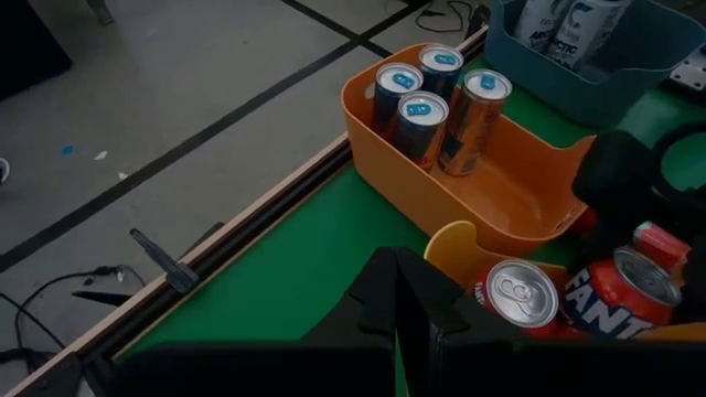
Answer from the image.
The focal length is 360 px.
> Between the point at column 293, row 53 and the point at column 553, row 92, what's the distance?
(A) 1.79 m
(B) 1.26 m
(A)
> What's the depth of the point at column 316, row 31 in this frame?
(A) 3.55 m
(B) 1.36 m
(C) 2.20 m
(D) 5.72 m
(C)
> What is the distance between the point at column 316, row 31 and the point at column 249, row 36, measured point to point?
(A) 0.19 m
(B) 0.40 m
(B)
